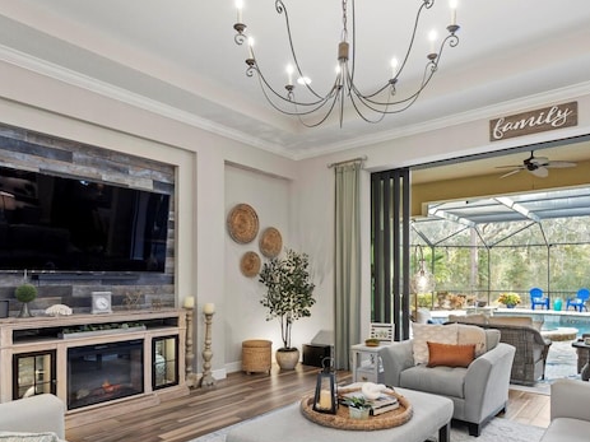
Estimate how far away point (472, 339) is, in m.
3.92
